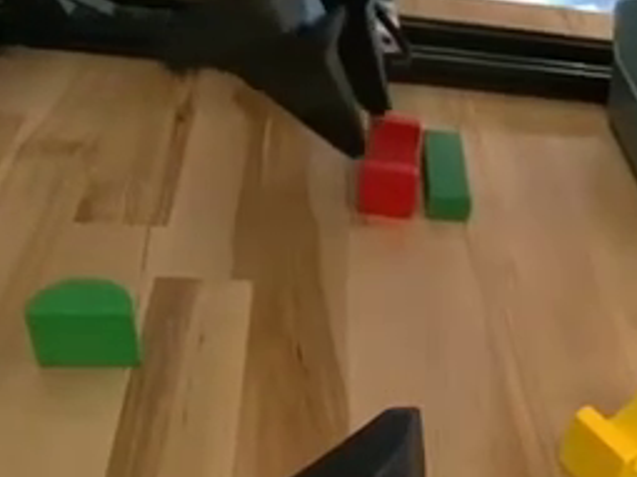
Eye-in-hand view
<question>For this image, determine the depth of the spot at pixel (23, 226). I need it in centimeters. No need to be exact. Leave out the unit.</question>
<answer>43</answer>
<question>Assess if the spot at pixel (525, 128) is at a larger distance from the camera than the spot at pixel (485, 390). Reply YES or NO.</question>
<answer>YES.</answer>
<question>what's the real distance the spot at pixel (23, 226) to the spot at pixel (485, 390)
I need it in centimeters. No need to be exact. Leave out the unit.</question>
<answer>23</answer>
